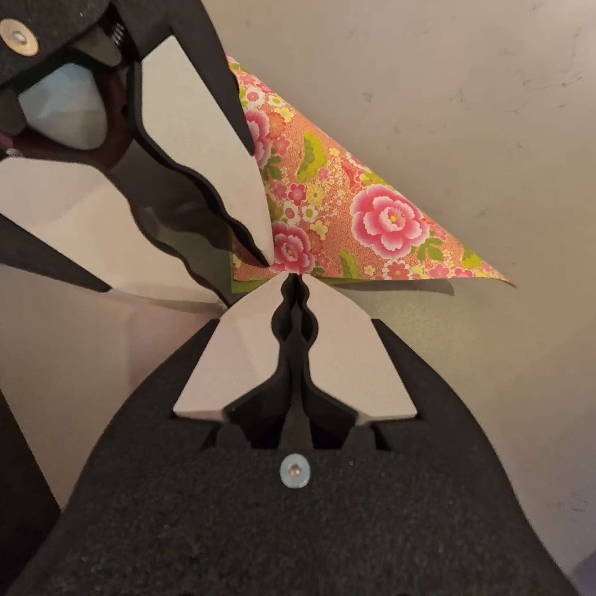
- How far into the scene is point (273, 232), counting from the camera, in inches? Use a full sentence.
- From the viewpoint of this photo, point (273, 232) is 5in away.
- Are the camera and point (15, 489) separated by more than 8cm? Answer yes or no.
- yes
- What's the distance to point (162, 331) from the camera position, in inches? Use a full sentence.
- The distance between the lens and point (162, 331) is 6in.
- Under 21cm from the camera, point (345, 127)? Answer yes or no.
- yes
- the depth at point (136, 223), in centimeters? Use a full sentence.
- The camera is separated from point (136, 223) by 9cm.
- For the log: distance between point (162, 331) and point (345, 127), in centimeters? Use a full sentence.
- Measured in 3D, the distance from point (162, 331) to point (345, 127) is 17cm.
